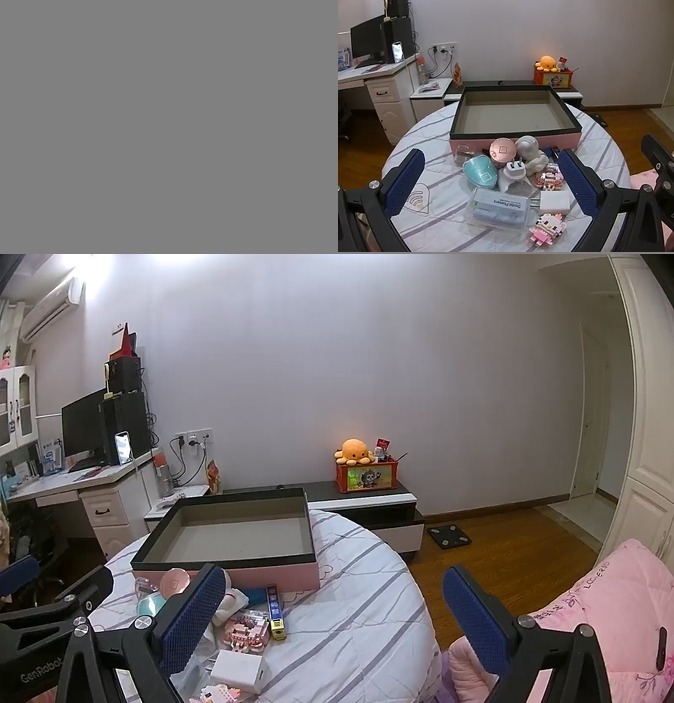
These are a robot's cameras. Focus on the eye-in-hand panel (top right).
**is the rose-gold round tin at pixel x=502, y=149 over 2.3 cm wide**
Yes.

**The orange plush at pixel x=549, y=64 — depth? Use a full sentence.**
Along the camera's viewing axis, the orange plush at pixel x=549, y=64 is 129.1 cm out.

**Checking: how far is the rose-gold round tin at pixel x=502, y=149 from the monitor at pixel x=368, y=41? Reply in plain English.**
Straight-line distance, the rose-gold round tin at pixel x=502, y=149 to the monitor at pixel x=368, y=41: 167.9 cm.

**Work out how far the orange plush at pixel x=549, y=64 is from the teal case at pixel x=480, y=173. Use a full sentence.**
Measured in 3D, the distance from the orange plush at pixel x=549, y=64 to the teal case at pixel x=480, y=173 is 124.5 cm.

